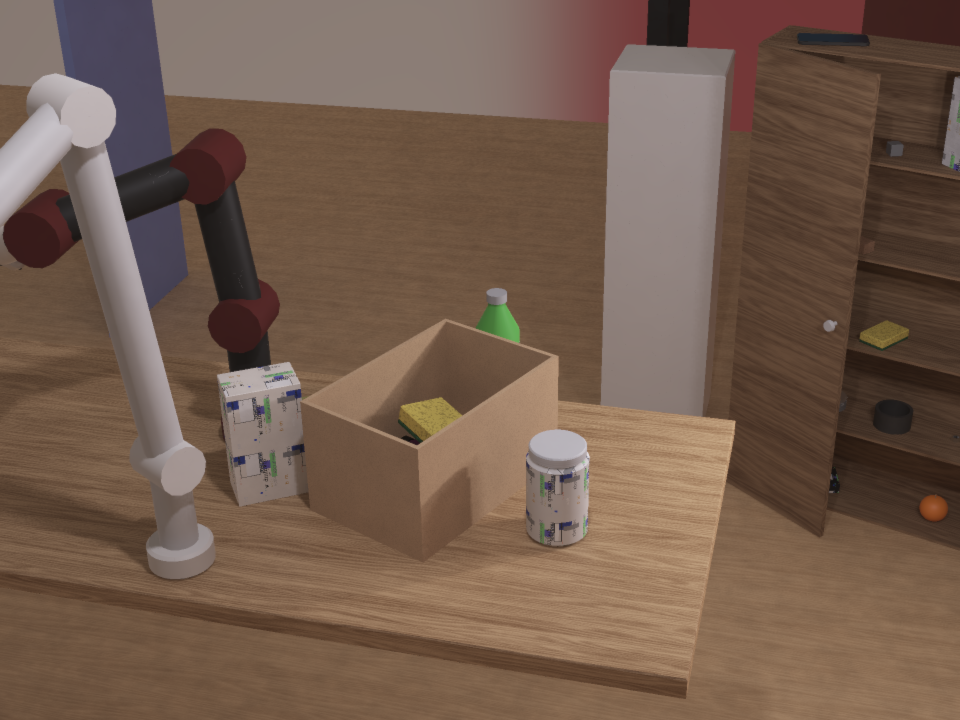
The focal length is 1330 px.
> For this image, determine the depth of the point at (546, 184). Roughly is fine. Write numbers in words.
eighteen feet
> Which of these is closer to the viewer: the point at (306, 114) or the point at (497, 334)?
the point at (497, 334)
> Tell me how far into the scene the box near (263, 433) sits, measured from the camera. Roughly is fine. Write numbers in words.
six feet
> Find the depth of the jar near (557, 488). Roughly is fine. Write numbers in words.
six feet
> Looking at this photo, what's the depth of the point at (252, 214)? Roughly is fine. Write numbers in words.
eighteen feet
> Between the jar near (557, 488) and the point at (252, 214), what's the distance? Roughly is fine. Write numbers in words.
thirteen feet
